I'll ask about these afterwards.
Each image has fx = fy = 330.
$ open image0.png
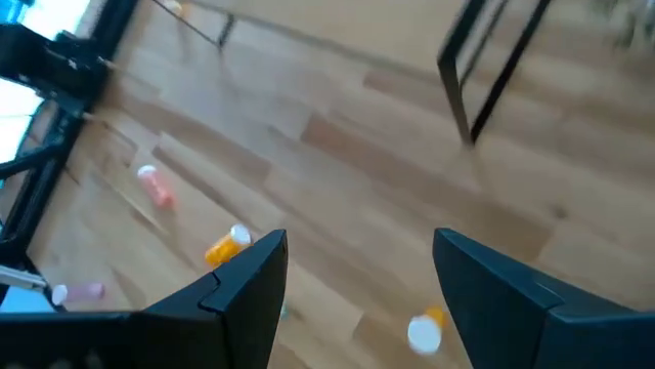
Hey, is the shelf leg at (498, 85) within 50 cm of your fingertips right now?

yes

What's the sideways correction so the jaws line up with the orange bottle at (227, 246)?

left by 14.8 cm

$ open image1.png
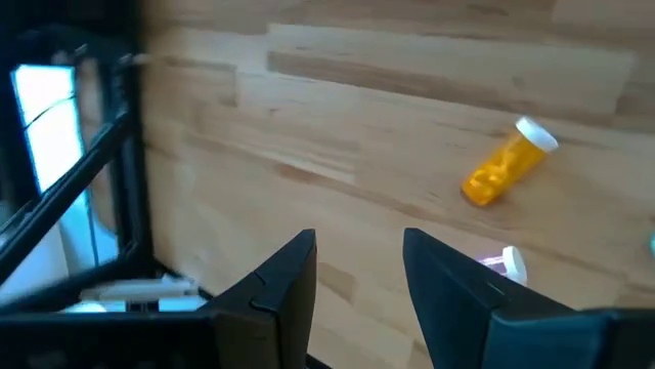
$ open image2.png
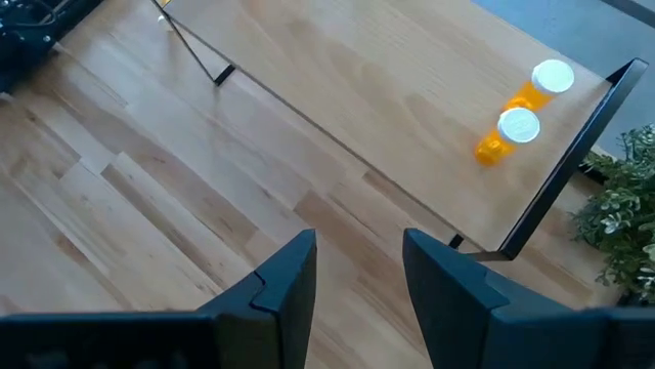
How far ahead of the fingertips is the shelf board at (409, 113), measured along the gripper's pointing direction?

21.2 cm

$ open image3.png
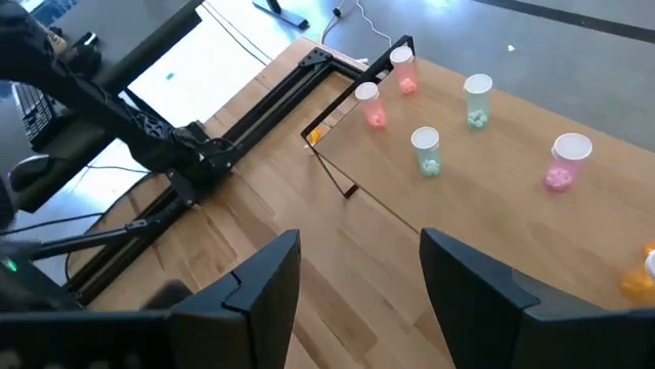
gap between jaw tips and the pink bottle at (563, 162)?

25.4 cm

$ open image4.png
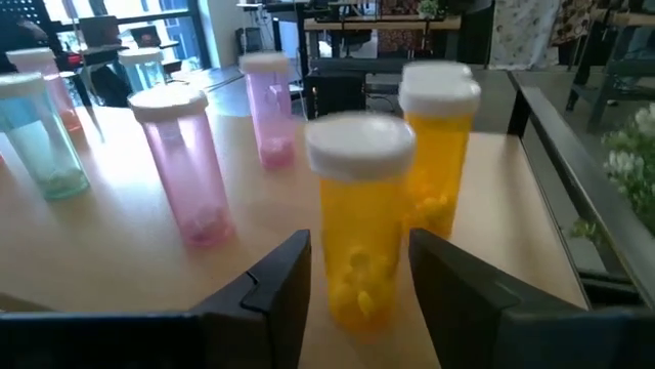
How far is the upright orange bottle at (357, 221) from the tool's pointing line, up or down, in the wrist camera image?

up by 1.8 cm

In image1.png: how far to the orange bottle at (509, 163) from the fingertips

16.3 cm

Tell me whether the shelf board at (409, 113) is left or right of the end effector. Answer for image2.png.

right

